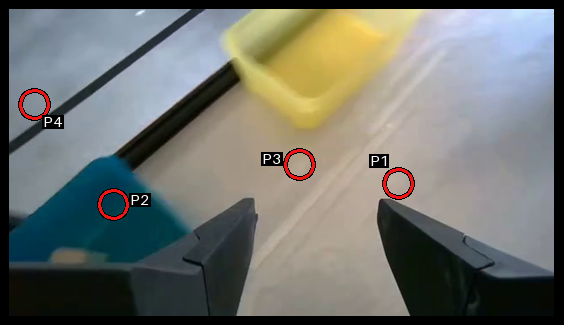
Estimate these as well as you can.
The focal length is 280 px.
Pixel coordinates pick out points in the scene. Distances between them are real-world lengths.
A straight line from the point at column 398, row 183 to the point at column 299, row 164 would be 9.9 cm long.
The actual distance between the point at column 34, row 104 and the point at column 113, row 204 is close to 173.6 cm.
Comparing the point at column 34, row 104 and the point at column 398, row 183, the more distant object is the point at column 34, row 104.
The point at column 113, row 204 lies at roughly 26.8 cm from the camera.
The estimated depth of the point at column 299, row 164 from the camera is 28.4 cm.
